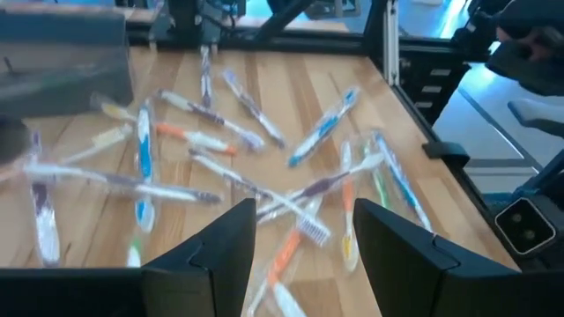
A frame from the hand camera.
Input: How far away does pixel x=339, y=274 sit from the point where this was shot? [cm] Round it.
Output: 25 cm
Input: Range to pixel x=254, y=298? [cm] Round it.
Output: 23 cm
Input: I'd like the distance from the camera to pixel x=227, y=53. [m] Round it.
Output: 0.53 m
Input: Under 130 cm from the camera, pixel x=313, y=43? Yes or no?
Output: yes
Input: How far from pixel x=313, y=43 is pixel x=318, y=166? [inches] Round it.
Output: 13 in
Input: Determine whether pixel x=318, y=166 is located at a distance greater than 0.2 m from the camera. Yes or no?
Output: yes
